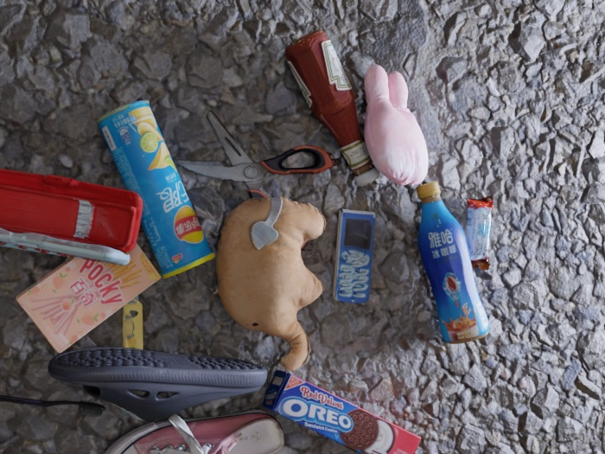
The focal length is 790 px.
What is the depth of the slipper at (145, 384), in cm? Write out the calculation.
Edges: (48, 366), (262, 387)
Real size across the view ≈ 26.1 cm
Size in the image = √((262 − 48)² + (387 − 366)²) = 215 px
Distance from the camera = focal length × real size ÷ size in the image = 790 × 26.1 ÷ 215 = 95.9 cm
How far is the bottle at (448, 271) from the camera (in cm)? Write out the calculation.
Edges: (425, 182), (468, 340)
Real size across the view ≈ 22.2 cm
Size in the image = √((468 − 425)² + (340 − 182)²) = 164 px
Distance from the camera = focal length × real size ÷ size in the image = 790 × 22.2 ÷ 164 = 106.9 cm
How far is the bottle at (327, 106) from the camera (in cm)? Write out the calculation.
Edges: (301, 37), (371, 181)
Real size across the view ≈ 21.0 cm
Size in the image = √((371 − 301)² + (181 − 37)²) = 160 px
Distance from the camera = focal length × real size ÷ size in the image = 790 × 21.0 ÷ 160 = 103.7 cm
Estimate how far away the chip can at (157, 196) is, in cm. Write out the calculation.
Edges: (120, 107), (189, 269)
Real size across the view ≈ 21.8 cm
Size in the image = √((189 − 120)² + (269 − 107)²) = 176 px
Distance from the camera = focal length × real size ÷ size in the image = 790 × 21.8 ÷ 176 = 97.9 cm
